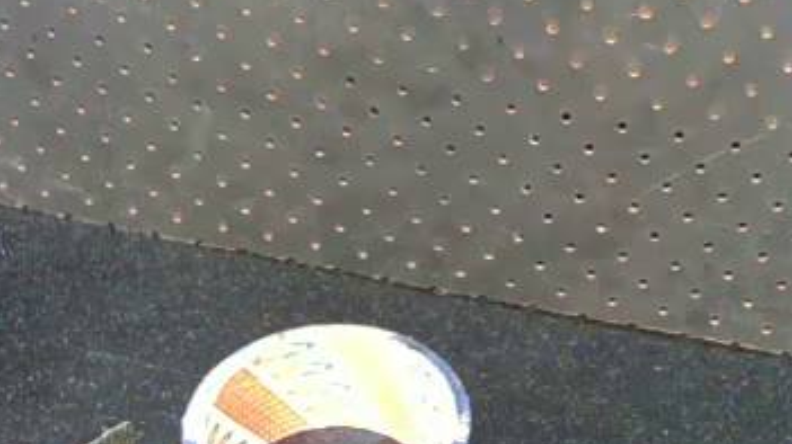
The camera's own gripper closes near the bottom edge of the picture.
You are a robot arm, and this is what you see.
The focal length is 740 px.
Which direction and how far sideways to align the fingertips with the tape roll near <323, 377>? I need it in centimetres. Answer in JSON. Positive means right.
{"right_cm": -6.2}
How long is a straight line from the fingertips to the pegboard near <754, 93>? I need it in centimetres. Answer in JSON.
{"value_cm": 26.1}
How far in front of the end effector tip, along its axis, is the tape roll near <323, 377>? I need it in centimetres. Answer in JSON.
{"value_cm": 13.5}
